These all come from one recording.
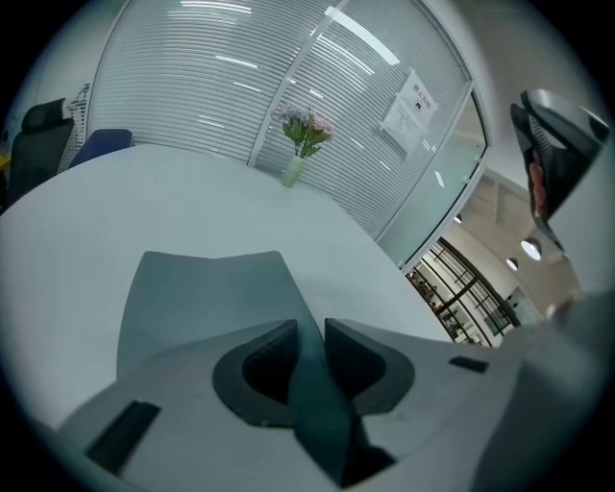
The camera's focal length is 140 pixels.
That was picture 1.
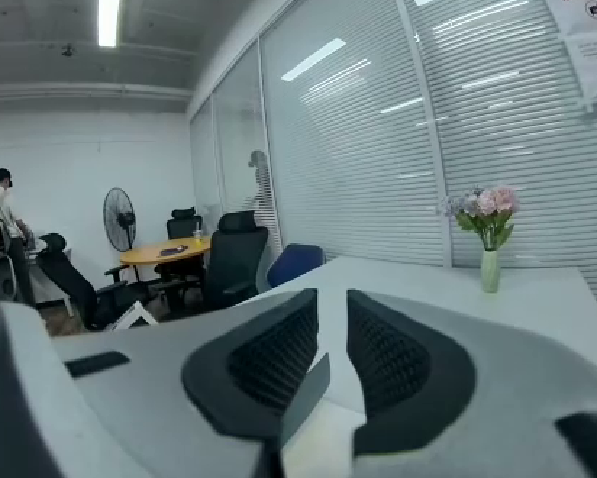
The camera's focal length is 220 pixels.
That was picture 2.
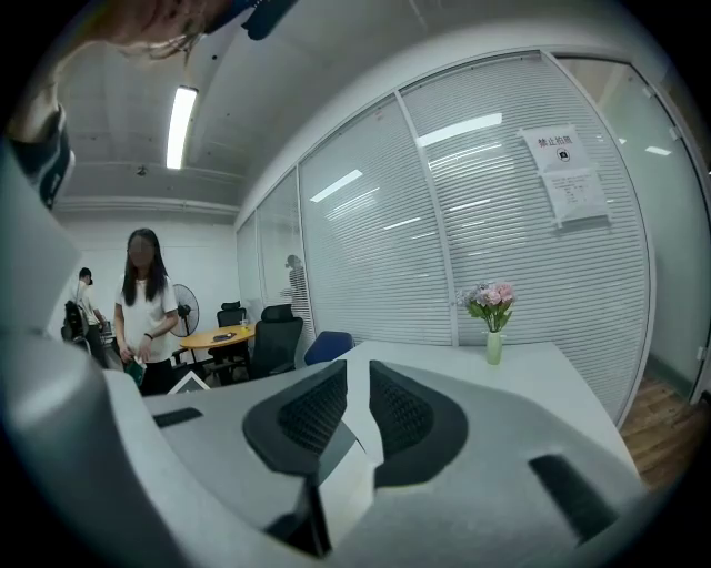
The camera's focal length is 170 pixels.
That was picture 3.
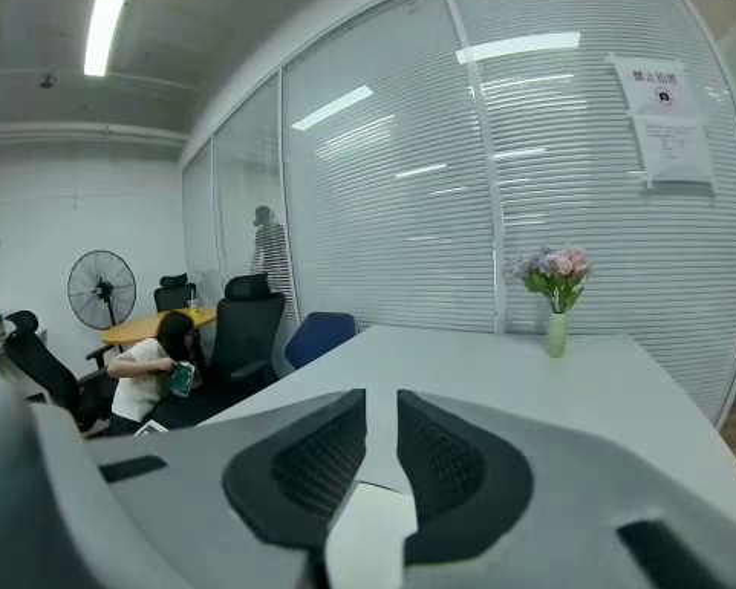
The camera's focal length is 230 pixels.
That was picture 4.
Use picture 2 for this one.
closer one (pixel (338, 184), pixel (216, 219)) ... pixel (338, 184)
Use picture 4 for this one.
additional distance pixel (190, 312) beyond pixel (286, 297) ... 11.6 inches
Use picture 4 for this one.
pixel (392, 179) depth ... 34.3 inches
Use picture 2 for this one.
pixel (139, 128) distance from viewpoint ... 106.3 inches
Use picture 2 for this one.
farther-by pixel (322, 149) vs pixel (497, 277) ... 23.3 inches
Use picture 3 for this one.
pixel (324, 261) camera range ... 49.4 inches
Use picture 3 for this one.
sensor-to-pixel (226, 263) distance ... 104.8 inches
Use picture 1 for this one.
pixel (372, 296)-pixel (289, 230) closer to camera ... pixel (372, 296)
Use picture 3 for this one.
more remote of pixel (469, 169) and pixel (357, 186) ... pixel (357, 186)
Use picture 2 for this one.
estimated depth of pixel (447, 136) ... 23.5 inches
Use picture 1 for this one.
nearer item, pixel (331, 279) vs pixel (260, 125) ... pixel (331, 279)
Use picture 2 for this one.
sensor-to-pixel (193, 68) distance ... 100.2 inches
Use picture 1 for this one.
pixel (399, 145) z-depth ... 27.6 inches
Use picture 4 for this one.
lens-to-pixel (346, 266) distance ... 43.2 inches
